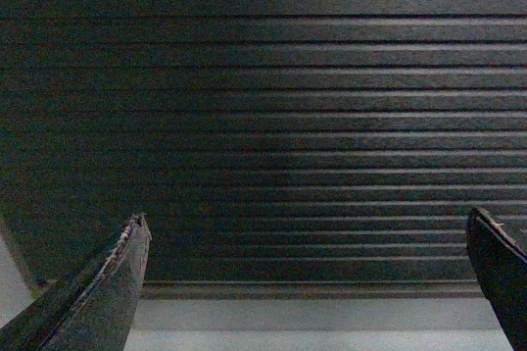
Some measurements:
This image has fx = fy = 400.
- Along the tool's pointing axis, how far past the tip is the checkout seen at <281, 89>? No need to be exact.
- 28cm
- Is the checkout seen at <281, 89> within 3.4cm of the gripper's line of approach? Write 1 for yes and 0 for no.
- 0
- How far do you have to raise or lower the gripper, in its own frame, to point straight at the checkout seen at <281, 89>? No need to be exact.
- 8cm down
